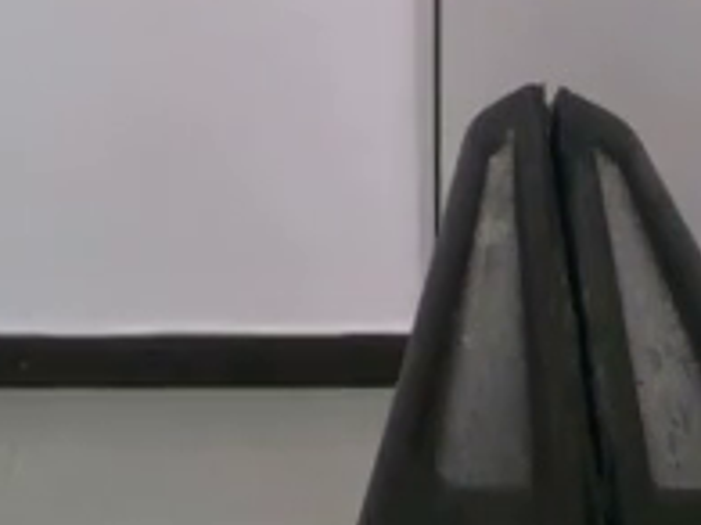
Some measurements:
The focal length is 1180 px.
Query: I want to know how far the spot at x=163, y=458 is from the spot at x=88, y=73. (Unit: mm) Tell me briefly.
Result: Roughly 358 millimetres in a straight line.
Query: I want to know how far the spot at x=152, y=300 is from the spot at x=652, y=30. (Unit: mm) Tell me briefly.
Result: Roughly 615 millimetres in a straight line.
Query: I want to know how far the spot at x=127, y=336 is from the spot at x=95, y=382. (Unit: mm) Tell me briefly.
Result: Roughly 68 millimetres in a straight line.
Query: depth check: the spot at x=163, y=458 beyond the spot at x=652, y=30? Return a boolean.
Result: True
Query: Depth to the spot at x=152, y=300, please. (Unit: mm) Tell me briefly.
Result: 1060 millimetres, roughly.
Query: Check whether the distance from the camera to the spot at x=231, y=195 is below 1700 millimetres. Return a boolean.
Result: True
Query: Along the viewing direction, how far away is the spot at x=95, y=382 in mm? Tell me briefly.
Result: I'd estimate 1117 millimetres.
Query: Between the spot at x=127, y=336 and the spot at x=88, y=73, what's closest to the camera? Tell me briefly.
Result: I'd say the spot at x=88, y=73.
